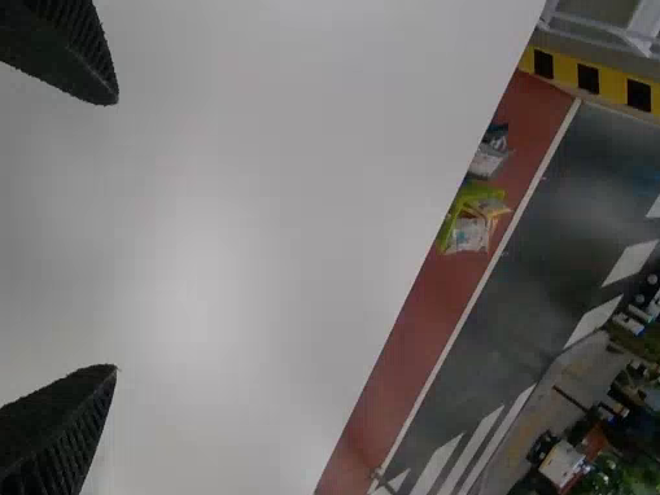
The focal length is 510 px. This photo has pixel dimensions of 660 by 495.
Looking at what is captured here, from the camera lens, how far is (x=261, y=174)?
34.8 cm

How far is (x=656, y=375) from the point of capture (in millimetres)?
7815

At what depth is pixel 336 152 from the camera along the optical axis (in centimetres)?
38.7

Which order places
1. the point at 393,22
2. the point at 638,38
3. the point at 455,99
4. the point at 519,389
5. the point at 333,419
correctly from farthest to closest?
the point at 519,389, the point at 638,38, the point at 333,419, the point at 455,99, the point at 393,22

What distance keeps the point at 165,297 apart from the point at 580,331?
715.1cm

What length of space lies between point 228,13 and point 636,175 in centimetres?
505.1

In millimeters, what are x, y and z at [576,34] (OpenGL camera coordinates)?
(920, 798, -1882)

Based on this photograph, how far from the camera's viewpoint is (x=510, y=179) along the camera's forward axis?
2.687m

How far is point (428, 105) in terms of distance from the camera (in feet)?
1.422

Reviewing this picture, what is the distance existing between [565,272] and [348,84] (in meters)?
4.688

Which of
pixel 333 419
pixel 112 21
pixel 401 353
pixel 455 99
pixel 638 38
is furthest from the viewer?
pixel 401 353

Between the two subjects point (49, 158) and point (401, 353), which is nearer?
point (49, 158)

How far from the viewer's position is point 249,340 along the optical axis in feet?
1.437

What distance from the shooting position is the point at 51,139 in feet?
0.798

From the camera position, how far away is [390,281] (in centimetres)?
55.2

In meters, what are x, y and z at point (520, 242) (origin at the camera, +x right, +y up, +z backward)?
(1.234, 0.031, -3.317)

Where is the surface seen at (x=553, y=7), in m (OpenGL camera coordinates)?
(0.838, 0.905, -1.888)

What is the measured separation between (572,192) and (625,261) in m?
3.436

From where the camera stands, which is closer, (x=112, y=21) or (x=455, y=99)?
(x=112, y=21)

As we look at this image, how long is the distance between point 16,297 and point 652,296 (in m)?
9.661

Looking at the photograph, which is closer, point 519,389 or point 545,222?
point 545,222

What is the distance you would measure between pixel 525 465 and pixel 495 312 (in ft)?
22.018

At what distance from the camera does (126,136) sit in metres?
0.269
